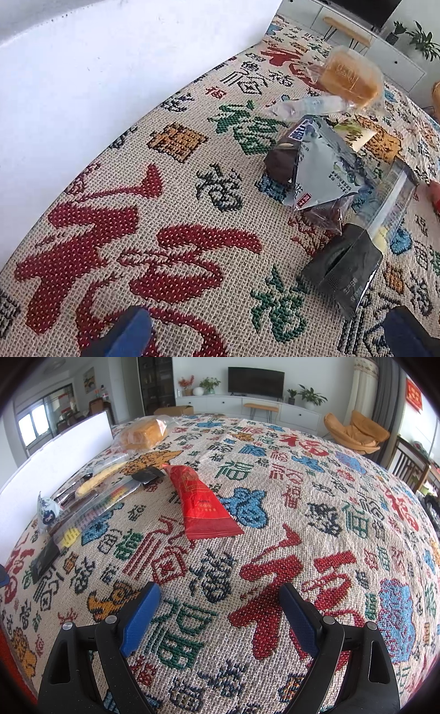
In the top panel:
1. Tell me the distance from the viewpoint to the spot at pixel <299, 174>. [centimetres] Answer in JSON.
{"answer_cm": 17.4}
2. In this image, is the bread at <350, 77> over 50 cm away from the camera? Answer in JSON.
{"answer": false}
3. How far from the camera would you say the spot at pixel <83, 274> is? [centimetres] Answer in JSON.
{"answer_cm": 12.5}
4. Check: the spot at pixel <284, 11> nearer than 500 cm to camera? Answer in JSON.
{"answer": true}
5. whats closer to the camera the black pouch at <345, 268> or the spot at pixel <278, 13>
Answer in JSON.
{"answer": "black pouch at <345, 268>"}
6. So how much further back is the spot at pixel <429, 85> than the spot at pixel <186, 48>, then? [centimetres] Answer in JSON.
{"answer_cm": 196.0}
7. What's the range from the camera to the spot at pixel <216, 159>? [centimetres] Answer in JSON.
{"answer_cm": 20.2}
